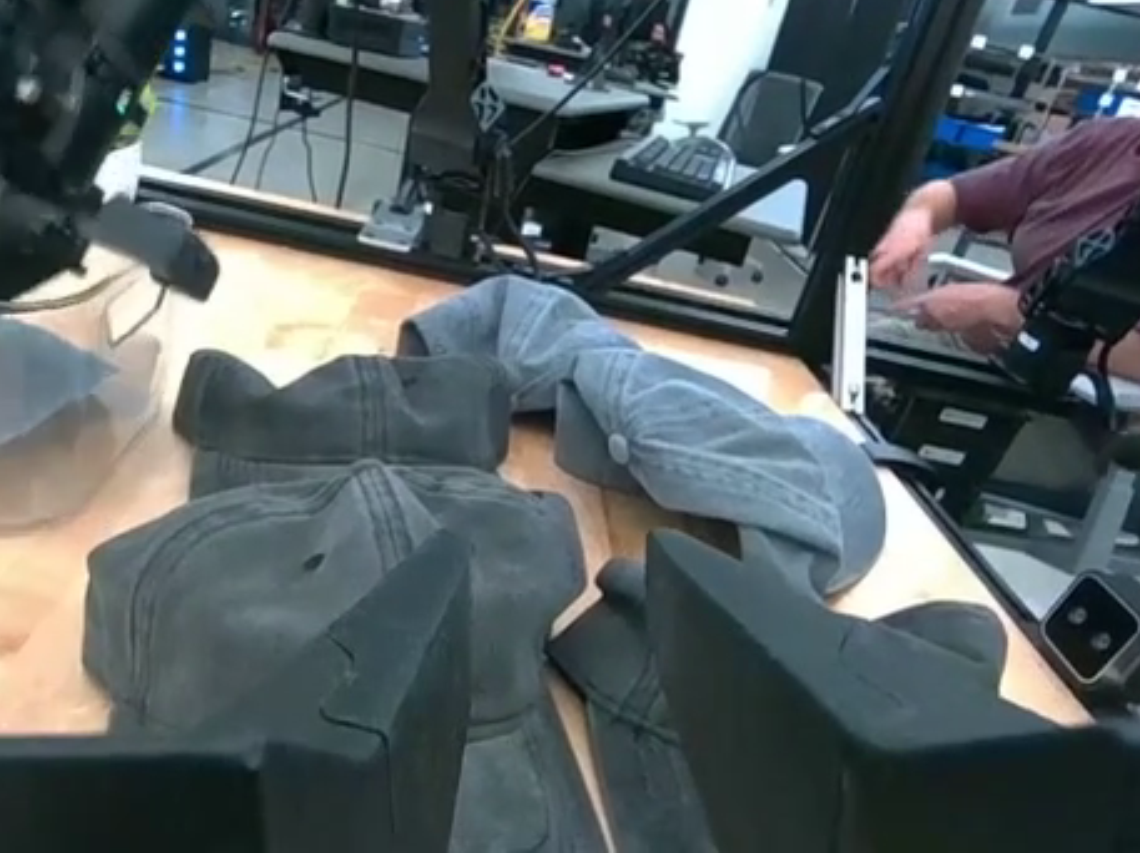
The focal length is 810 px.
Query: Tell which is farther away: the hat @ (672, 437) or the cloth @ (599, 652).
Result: the hat
